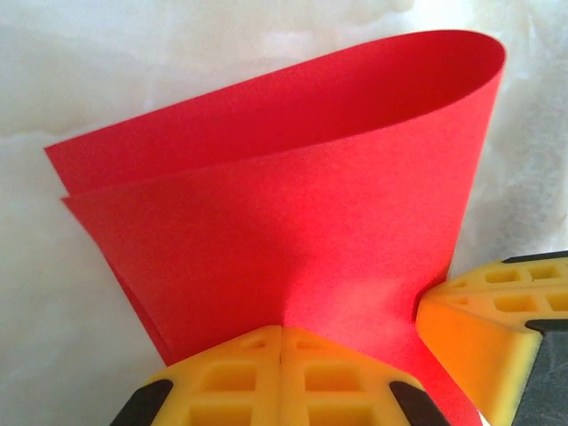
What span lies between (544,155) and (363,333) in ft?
0.381

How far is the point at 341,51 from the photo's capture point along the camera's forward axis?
0.080 meters

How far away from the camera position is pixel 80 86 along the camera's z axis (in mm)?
56

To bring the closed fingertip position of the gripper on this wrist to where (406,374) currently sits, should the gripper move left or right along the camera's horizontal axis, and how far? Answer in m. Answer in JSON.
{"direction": "right", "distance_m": 0.024}

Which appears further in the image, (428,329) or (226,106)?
(428,329)

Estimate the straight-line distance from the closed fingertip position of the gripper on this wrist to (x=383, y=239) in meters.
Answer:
0.041

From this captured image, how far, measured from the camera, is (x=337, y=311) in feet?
0.331

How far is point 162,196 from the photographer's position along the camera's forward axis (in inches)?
2.61

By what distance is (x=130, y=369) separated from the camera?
73 mm

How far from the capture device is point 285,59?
7.4cm

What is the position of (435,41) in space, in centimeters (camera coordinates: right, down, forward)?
(4.0, -4.5, 8.9)

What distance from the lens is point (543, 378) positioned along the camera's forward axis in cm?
8.0

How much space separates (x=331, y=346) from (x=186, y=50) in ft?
0.221

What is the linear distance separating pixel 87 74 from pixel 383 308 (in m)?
0.100

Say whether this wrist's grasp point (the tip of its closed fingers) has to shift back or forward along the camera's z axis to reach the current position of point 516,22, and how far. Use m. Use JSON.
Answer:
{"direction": "forward", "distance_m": 0.021}

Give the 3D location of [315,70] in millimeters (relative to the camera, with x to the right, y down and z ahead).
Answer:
(8, -32, 77)

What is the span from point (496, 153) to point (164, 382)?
133 mm

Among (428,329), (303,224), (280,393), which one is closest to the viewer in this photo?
(280,393)

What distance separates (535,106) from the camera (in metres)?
0.135

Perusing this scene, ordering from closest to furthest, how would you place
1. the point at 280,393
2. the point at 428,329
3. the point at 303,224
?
the point at 280,393 < the point at 303,224 < the point at 428,329

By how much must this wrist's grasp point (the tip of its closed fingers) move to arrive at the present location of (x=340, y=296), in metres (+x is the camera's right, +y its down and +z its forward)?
(0.017, -0.011, 0.006)

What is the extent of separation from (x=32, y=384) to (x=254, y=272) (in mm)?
47

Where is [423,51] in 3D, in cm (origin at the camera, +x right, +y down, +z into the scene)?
(3.7, -4.2, 8.8)

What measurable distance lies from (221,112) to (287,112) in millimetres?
15

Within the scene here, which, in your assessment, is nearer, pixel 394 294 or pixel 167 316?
pixel 167 316

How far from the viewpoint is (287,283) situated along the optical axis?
0.087m
